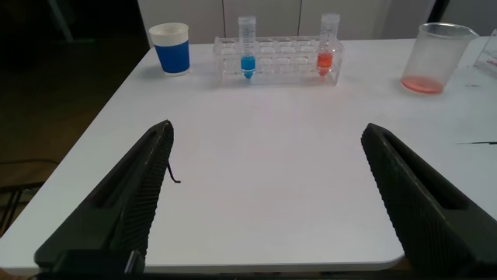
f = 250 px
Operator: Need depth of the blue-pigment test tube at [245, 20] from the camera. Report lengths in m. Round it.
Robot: Estimated at 0.44m.
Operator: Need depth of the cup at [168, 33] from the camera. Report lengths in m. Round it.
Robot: Estimated at 0.48m.
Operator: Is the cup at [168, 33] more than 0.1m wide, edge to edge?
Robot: No
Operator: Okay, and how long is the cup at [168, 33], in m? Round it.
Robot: Around 0.11m, longest side.
